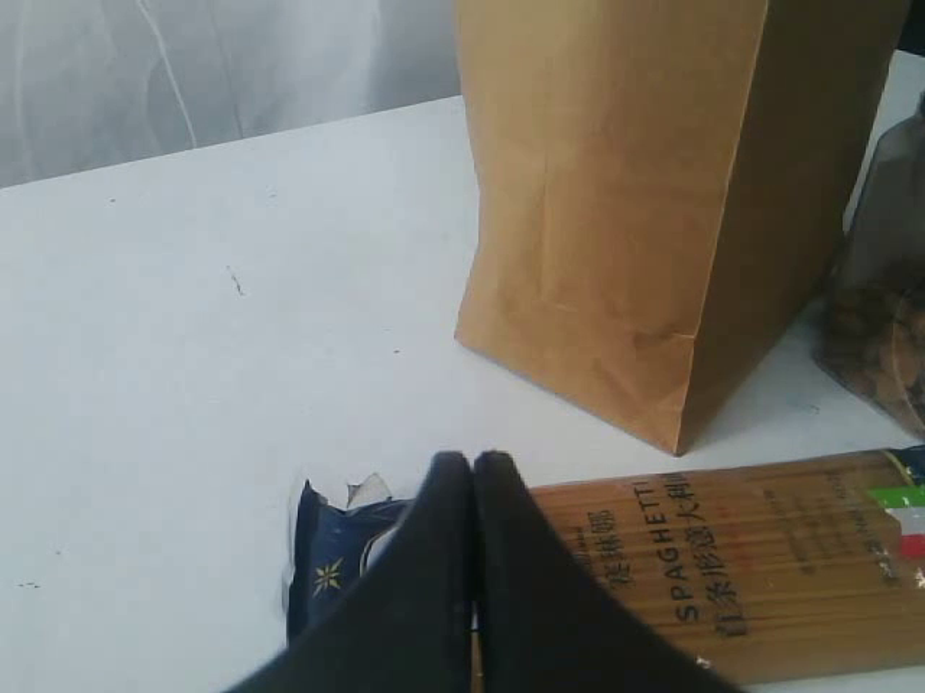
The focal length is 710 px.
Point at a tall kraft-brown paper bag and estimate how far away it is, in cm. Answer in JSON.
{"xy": [669, 145], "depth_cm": 25.8}
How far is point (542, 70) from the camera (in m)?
0.274
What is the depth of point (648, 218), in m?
0.280
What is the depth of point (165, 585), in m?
0.292
